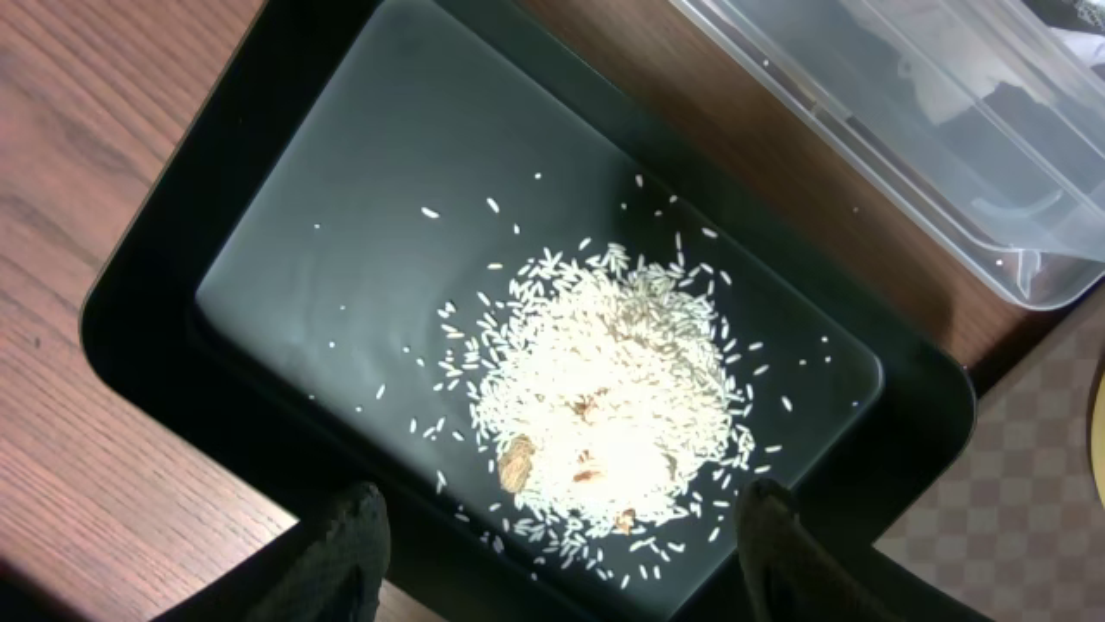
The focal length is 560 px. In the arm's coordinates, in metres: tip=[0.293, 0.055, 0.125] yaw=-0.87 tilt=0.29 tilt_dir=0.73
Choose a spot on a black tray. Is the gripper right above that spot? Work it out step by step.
Black tray: at (294, 273)
Spot straight below the gripper: (557, 344)
Error right in the picture ≈ -0.106 m
Error up in the picture ≈ 0.027 m
Picture right, in the arm's axes = (cos(yaw), sin(yaw)) = (cos(-0.87), sin(-0.87)) = (0.645, -0.764)
Picture up, in the arm's axes = (-sin(yaw), cos(yaw)) = (0.764, 0.645)
Move = error right · picture right + error up · picture up = -0.106 · (0.645, -0.764) + 0.027 · (0.764, 0.645) = (-0.048, 0.098) m
Goal = tip + move = (0.293, 0.055) + (-0.048, 0.098) = (0.245, 0.153) m
Distance to move = √((-0.048)² + 0.098²) = 0.109 m
Lined up (within 0.02 m)? 0.109 ≥ 0.02, so no
